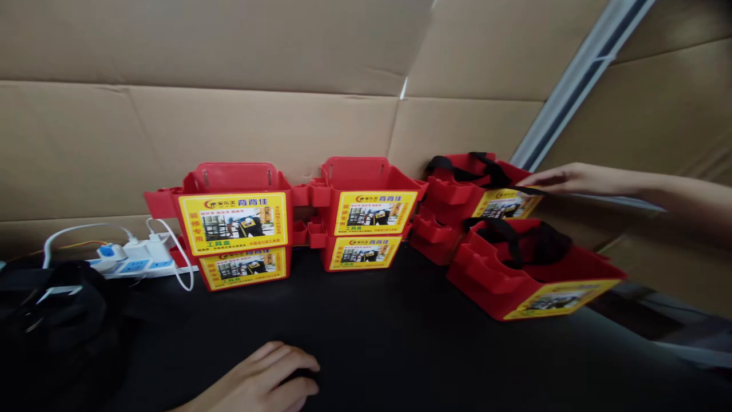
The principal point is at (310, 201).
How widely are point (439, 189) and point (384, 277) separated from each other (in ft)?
0.803

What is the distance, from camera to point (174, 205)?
22.1cm

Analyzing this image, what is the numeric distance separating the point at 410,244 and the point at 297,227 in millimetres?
298

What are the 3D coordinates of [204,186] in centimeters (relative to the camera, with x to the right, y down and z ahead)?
(-18.0, -3.5, 31.1)

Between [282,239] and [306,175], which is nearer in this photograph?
[282,239]

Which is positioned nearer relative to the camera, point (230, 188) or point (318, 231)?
point (230, 188)

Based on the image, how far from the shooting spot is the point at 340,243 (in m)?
0.323

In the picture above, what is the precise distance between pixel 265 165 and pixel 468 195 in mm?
352

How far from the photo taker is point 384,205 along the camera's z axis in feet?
0.957

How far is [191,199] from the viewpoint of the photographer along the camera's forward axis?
220mm

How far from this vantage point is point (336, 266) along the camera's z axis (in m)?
0.354

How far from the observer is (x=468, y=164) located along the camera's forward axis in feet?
1.249

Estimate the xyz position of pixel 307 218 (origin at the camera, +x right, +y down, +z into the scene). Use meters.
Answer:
(-0.006, 0.046, 0.396)

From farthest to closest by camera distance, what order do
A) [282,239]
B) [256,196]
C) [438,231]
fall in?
1. [438,231]
2. [282,239]
3. [256,196]

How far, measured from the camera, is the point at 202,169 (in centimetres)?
30.3

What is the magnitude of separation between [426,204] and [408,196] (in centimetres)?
15.5

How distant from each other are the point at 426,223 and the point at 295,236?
276mm

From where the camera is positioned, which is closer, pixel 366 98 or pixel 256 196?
pixel 256 196

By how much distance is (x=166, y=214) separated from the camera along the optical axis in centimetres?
22.5

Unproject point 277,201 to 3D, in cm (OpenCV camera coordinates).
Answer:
(-4.5, 0.0, 25.2)

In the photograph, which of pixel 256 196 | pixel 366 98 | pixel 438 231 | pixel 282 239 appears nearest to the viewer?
pixel 256 196

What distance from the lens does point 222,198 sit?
0.230 meters

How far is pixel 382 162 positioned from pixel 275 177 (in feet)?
0.711
